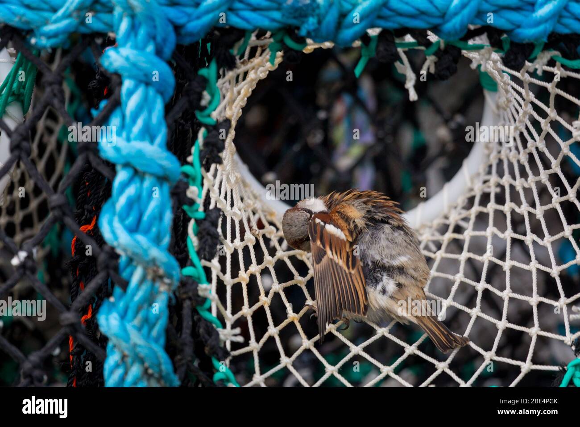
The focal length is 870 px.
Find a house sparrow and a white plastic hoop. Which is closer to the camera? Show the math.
House sparrow: pixel (363, 261), depth ≈ 52.2 cm
White plastic hoop: pixel (427, 206), depth ≈ 59.6 cm
Compare the depths: 52.2 < 59.6
Closer: house sparrow
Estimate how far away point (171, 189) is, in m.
0.36
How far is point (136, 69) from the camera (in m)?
0.35
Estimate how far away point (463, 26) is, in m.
0.36
